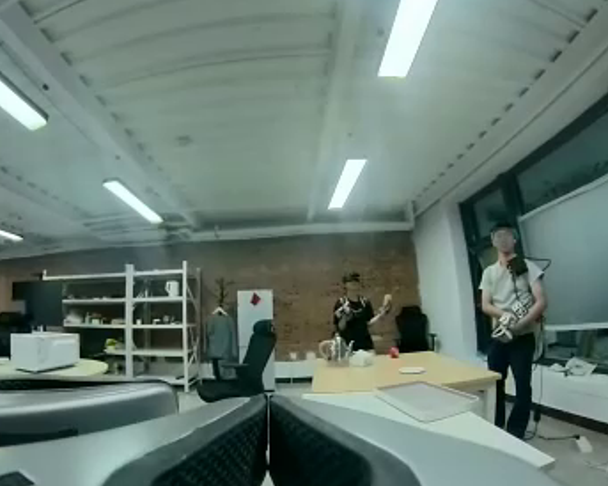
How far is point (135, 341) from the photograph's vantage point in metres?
3.875

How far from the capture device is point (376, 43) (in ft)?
5.420

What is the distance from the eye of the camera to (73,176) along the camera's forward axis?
2612mm

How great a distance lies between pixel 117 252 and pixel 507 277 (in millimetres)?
5617

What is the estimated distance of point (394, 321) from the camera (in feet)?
14.130

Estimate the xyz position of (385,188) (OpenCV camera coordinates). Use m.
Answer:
(1.222, -0.813, 3.981)

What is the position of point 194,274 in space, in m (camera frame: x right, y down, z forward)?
(-1.850, 0.510, 4.259)

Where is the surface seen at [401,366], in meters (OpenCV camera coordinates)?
(0.666, 0.806, 1.652)

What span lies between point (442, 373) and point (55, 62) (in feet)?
10.241

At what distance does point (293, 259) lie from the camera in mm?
4523

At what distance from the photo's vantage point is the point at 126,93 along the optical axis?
1.736 metres

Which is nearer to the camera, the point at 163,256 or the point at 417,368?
the point at 417,368

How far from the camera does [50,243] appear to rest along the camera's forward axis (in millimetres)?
4254

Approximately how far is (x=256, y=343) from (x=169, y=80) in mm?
2442

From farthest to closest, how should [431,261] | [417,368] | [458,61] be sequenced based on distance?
[431,261] → [458,61] → [417,368]

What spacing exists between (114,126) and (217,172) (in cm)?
135.4

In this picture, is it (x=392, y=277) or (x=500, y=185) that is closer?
(x=500, y=185)

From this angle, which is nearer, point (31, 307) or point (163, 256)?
point (31, 307)

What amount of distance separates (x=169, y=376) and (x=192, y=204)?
9.041 feet

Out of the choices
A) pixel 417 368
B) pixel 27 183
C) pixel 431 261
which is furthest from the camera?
pixel 431 261

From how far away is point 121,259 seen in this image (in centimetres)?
430.8

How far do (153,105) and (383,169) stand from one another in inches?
106.98

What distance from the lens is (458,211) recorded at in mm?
3750
